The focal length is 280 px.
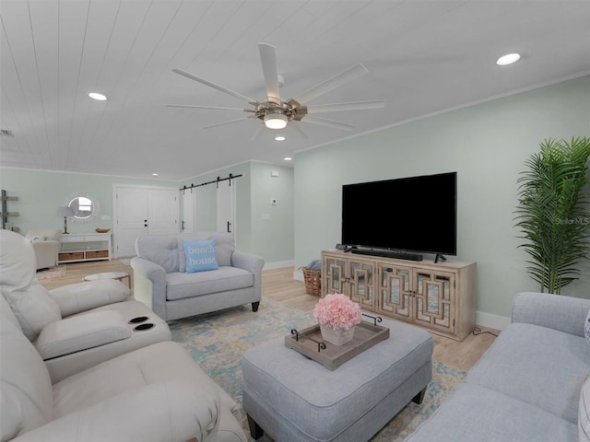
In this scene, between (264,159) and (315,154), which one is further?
(264,159)

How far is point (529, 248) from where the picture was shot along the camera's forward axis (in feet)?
8.79

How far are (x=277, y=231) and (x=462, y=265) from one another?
13.6 ft

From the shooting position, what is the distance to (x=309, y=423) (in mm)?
1152

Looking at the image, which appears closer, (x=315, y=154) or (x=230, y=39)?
(x=230, y=39)

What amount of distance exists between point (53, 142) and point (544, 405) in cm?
629

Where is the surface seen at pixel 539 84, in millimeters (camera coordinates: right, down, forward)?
(2240, -1253, 2574)

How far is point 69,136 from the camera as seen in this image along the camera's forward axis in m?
4.23

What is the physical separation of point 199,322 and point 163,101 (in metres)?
2.40

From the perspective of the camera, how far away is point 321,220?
4.66 m

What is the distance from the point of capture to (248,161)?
587cm

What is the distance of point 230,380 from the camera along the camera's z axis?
2006 mm

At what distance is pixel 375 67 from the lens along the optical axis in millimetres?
2309

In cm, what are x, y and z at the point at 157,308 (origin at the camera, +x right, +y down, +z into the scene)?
(-137, 87, 279)

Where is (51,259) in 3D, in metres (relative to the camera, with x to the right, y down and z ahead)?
(-5.37, 0.84, 6.20)

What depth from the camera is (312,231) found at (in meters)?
4.81

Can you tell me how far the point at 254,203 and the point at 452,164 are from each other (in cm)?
381

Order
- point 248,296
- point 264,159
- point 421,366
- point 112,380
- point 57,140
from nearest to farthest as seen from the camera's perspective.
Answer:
1. point 112,380
2. point 421,366
3. point 248,296
4. point 57,140
5. point 264,159

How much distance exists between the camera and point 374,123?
3.66 meters

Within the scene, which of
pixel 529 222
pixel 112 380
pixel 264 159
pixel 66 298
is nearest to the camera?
pixel 112 380

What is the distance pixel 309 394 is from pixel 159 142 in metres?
4.44

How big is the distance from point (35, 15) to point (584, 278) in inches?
176
